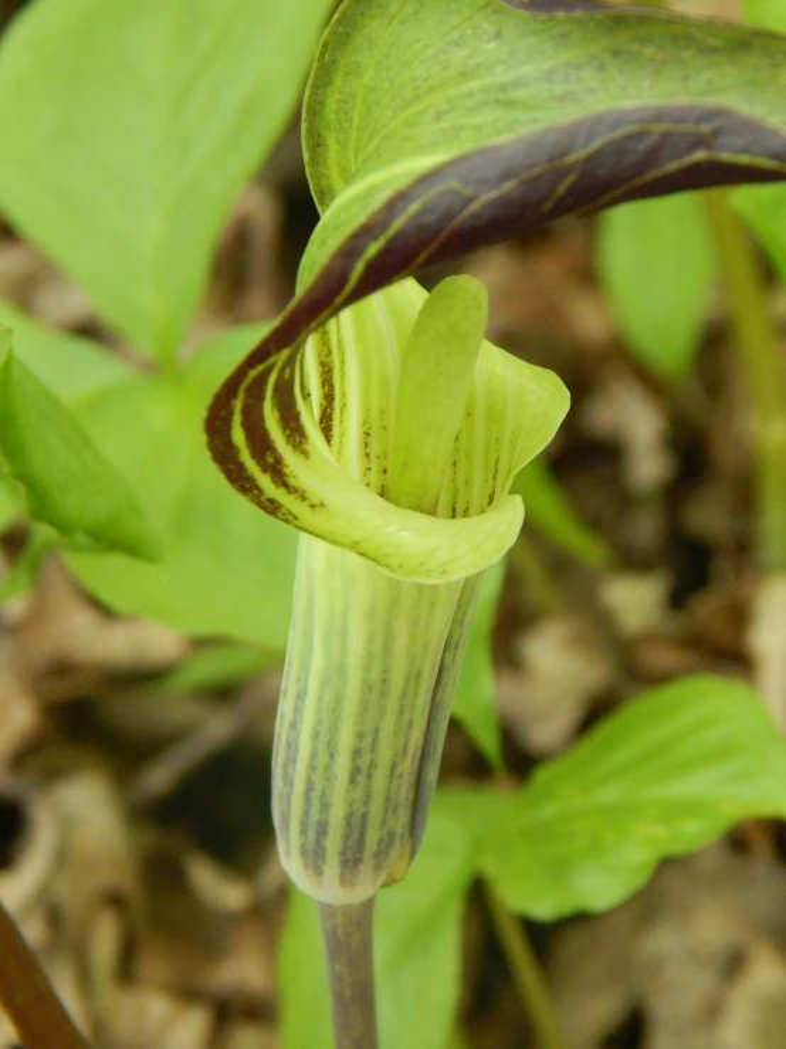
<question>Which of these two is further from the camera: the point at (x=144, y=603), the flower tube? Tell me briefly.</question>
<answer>I think the point at (x=144, y=603).</answer>
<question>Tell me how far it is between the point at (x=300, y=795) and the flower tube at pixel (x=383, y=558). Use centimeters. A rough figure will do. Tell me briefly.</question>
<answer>About 3cm.</answer>
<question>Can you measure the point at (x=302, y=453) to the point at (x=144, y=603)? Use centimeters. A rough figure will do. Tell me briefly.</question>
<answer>It comes to 6cm.</answer>
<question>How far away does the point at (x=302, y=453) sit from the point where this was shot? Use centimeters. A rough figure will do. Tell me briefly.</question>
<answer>About 19cm from the camera.</answer>
